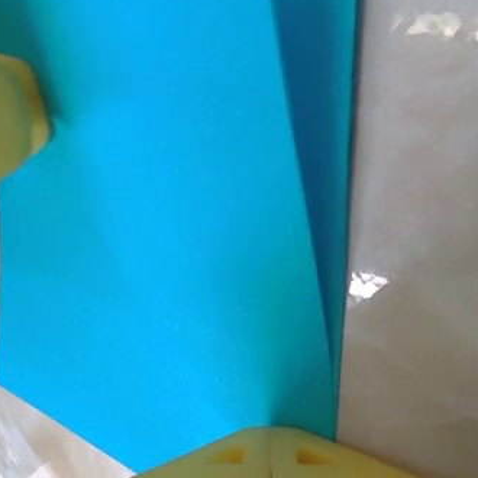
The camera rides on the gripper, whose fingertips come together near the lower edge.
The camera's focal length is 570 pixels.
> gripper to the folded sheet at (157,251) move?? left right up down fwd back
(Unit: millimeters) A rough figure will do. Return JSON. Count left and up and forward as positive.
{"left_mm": 20, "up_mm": 30, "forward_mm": 16}
